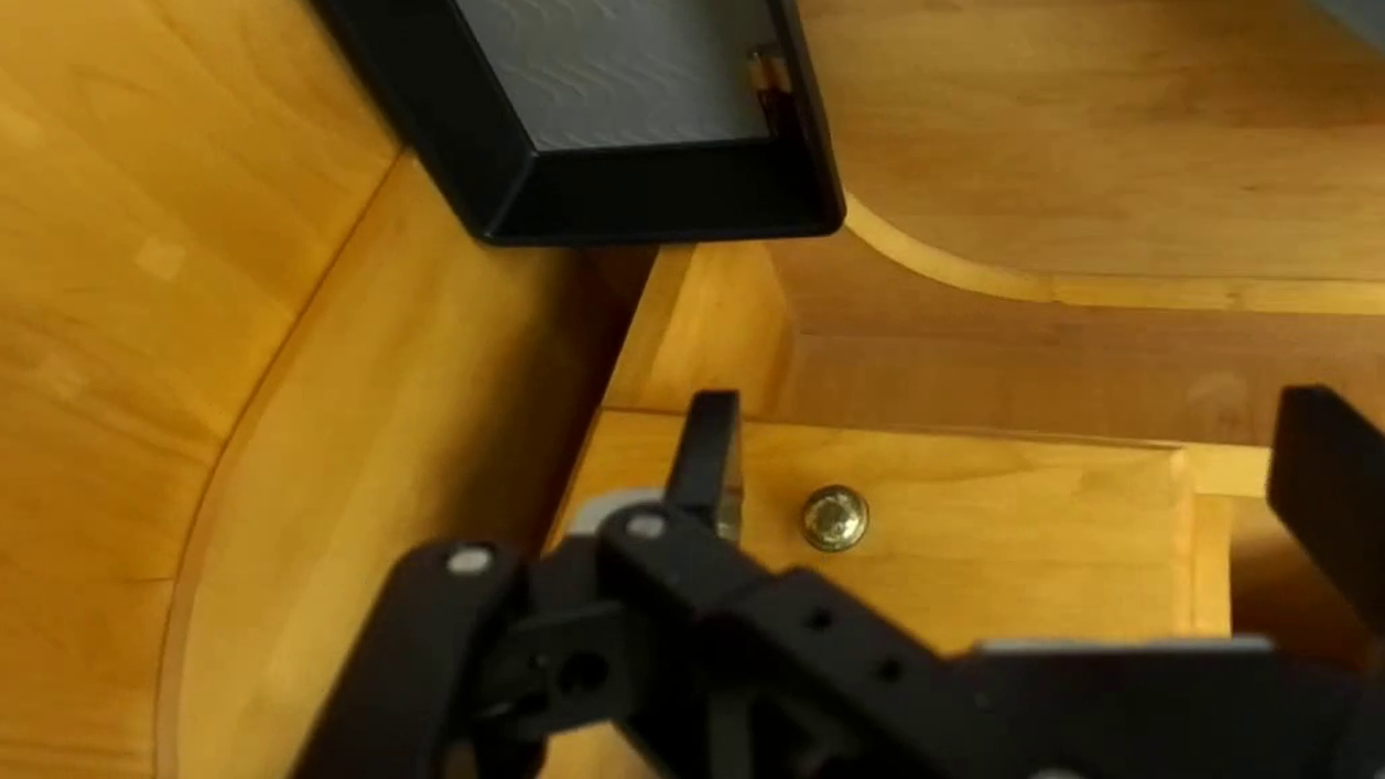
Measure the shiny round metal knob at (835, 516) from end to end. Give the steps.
Physical span ≈ 2.0 cm
Edge pixels: (835, 485), (835, 552)
Span in pixels = 552 − 485 = 67 px
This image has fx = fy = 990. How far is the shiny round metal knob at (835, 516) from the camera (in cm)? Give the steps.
Depth = focal length × physical span / span in pixels = 990 × 2.0 / 67 = 29.6 cm
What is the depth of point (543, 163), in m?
0.454
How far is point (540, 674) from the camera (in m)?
0.111
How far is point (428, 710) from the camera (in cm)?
8.6
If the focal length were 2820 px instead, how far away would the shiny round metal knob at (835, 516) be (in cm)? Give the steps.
Depth = focal length × physical span / span in pixels = 2820 × 2.0 / 67 = 84.2 cm
